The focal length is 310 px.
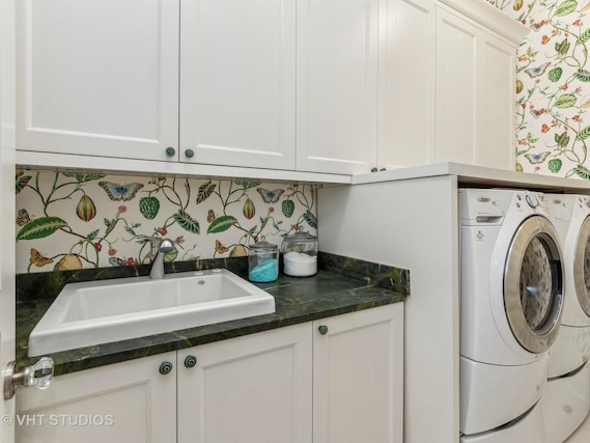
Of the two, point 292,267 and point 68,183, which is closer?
point 68,183

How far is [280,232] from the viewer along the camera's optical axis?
175cm

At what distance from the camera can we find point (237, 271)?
5.25 feet

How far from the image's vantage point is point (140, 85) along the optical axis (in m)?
1.07

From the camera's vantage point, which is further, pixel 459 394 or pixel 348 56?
pixel 348 56

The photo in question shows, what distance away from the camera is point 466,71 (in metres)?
1.90

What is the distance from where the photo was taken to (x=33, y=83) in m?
0.93

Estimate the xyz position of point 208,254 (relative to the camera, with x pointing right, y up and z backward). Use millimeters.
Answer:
(-434, -168, -1547)

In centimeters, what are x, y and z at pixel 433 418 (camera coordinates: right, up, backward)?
(54, -76, -118)

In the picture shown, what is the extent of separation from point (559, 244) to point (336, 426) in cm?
128

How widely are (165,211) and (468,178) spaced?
4.28 ft

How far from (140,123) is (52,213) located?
0.55 m

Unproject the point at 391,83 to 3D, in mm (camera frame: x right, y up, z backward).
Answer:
(514, 735, -1625)

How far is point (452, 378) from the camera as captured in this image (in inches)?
43.5

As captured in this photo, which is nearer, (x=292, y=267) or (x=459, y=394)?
(x=459, y=394)

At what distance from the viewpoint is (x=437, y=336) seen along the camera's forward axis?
1.16 metres

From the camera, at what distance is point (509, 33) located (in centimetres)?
211

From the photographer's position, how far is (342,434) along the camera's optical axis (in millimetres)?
1140

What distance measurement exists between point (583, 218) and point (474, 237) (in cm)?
93

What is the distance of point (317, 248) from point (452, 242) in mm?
819

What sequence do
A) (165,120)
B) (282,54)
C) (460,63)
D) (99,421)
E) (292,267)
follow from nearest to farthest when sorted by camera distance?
(99,421) → (165,120) → (282,54) → (292,267) → (460,63)

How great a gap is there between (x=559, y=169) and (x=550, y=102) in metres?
0.48

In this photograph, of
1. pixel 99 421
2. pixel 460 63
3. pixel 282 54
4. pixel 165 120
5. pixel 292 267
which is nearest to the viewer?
pixel 99 421
